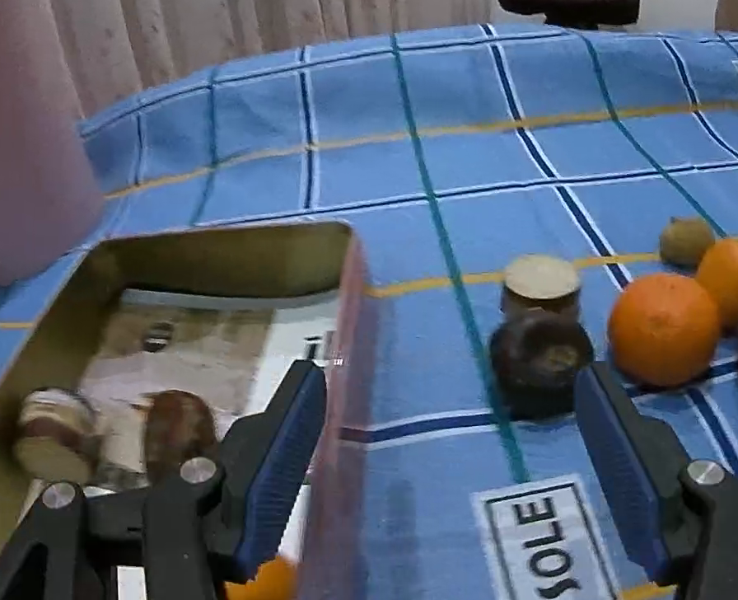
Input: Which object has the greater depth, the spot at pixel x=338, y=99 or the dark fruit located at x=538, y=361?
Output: the spot at pixel x=338, y=99
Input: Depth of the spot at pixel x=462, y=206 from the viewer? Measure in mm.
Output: 287 mm
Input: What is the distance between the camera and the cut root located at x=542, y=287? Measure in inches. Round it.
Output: 7 in
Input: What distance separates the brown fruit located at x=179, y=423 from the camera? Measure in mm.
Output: 169 mm
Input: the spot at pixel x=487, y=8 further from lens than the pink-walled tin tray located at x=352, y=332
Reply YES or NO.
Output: YES
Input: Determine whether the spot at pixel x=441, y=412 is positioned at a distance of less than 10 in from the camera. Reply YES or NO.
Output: YES
